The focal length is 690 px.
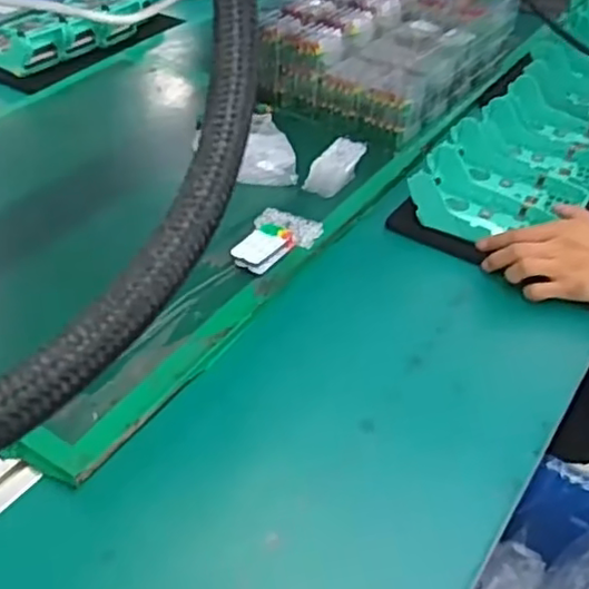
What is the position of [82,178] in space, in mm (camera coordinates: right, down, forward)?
(-251, -137, 807)

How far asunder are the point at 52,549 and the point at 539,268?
1.660ft

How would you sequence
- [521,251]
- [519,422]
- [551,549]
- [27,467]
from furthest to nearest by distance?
[551,549] → [521,251] → [519,422] → [27,467]

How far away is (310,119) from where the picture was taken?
36.71 inches

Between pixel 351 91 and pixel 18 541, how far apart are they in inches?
25.33

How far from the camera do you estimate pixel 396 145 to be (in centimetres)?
87.7

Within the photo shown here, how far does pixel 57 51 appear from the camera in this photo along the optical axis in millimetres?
1014

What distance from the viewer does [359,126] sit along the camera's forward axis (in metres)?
0.89

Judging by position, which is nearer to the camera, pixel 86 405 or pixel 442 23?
pixel 86 405

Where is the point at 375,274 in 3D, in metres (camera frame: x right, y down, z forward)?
(0.080, -0.019, 0.708)

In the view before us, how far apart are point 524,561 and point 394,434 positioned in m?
0.31

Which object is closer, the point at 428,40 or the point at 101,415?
the point at 101,415

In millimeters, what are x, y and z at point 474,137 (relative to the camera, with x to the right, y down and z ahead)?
(209, -183, 852)

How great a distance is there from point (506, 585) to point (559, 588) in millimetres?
50

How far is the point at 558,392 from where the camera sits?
615mm

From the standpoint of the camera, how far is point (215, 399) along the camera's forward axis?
568mm

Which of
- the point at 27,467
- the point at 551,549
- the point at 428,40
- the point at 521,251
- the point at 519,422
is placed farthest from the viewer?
the point at 428,40

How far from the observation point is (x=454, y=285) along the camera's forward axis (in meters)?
0.72

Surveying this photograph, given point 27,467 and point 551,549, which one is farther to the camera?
point 551,549

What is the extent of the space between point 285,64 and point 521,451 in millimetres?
575

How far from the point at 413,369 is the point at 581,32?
31.50 inches

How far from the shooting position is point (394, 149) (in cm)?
87.6

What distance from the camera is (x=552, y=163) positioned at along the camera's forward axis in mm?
881
